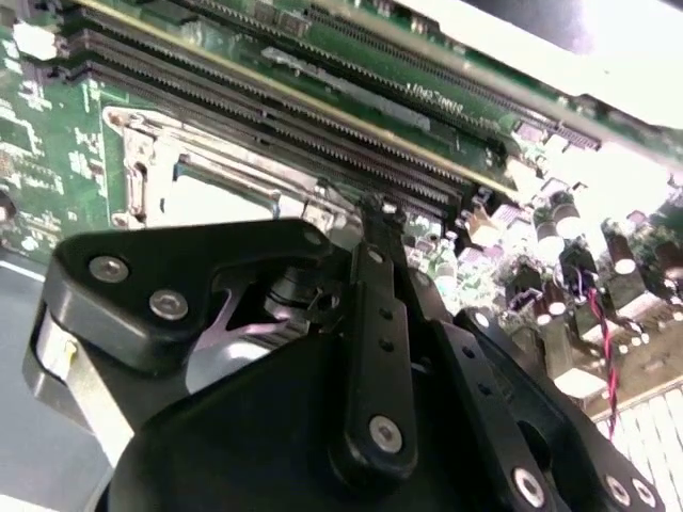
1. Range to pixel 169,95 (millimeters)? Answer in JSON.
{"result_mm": 140}
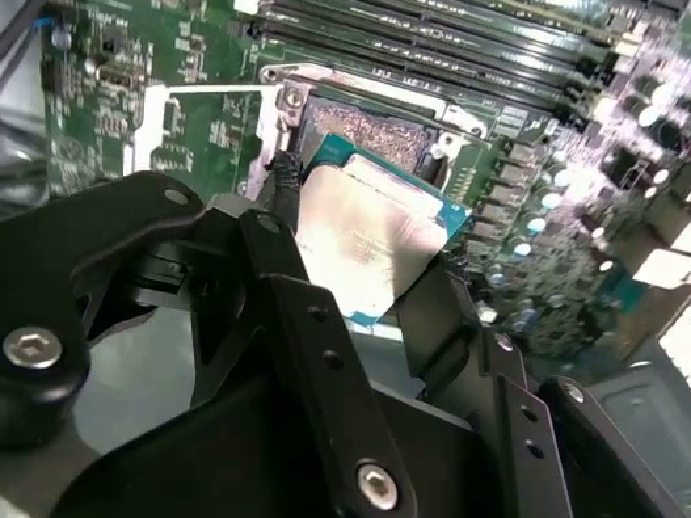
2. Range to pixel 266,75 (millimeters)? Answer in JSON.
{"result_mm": 221}
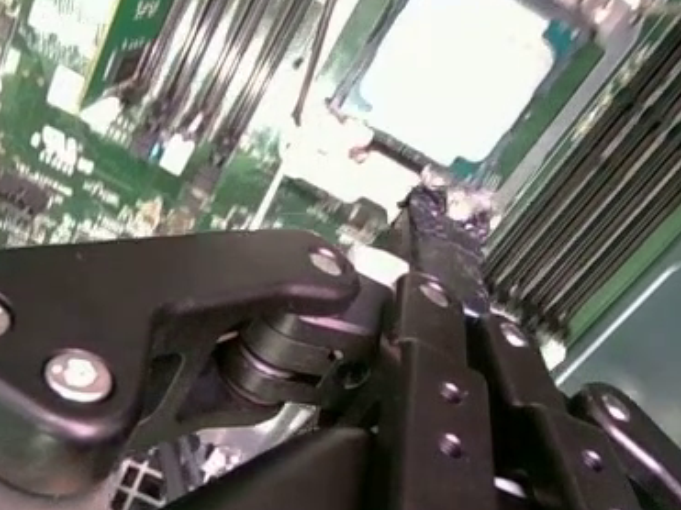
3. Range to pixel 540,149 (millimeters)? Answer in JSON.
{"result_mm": 219}
